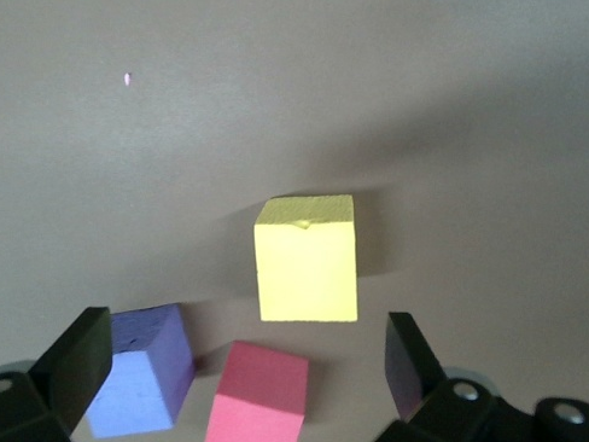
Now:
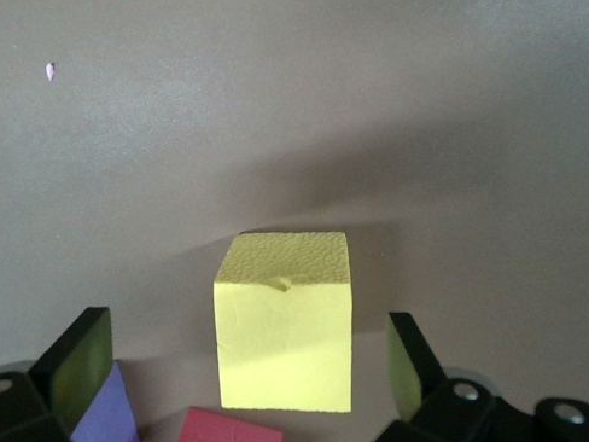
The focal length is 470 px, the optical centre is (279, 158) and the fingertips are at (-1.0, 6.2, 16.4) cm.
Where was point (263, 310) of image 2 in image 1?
[290, 244]
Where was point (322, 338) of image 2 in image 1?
[334, 264]
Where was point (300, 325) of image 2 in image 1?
[317, 255]
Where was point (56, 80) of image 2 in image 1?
[131, 85]
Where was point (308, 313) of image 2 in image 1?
[323, 245]
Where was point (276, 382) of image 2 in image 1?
[301, 298]
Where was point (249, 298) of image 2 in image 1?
[280, 235]
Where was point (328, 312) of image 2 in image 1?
[338, 243]
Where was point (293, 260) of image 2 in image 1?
[312, 211]
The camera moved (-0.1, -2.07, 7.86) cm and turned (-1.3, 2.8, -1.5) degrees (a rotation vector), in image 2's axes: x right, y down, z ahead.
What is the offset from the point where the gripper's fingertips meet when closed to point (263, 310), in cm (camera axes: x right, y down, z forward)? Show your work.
Match in image 1: (290, 244)
Lens distortion: small
With the camera's turn undone = (290, 244) rotated by (1.3, -2.8, 1.5) degrees = (265, 233)
Disparity in y = 233 - 310 = -77 px
Pixels from centre = 233 - 158 = 75 px
Depth = (focal length · move down - pixels from centre · move ahead) / disparity = (470 · (-2.07) - 75 · 7.86) / (-77) = (-972.9 - 589.5) / (-77) = -1562.4 / (-77) = 20.3 cm
Right of the camera = (x - centre x) · depth / focal length = (263 - 279) · 20.3 / 470 = -0.7 cm
Down from the camera = (y - centre y) · depth / focal length = (310 - 158) · 20.3 / 470 = 6.6 cm
From the fingertips = (right, down, depth) - fingertips = (-0.7, 6.6, 20.3) - (-1.0, 6.2, 16.4) = (0.3, 0.4, 3.9) cm
Between the fingers? no
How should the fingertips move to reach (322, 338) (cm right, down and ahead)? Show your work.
Match in image 1: (334, 264)
Lens distortion: small
With the camera's turn undone = (334, 264) rotated by (1.3, -2.8, 1.5) degrees = (308, 254)
Disparity in y = 254 - 338 = -84 px
Pixels from centre = 254 - 158 = 96 px
Depth = (focal length · move down - pixels from centre · move ahead) / disparity = (470 · (-2.07) - 96 · 7.86) / (-84) = (-972.9 - 754.56) / (-84) = -1727.46 / (-84) = 20.6 cm
Right of the camera = (x - centre x) · depth / focal length = (322 - 279) · 20.6 / 470 = 1.9 cm
Down from the camera = (y - centre y) · depth / focal length = (338 - 158) · 20.6 / 470 = 7.9 cm
From the fingertips = (right, down, depth) - fingertips = (1.9, 7.9, 20.6) - (-1.0, 6.2, 16.4) = (2.9, 1.7, 4.2) cm
Between the fingers? no
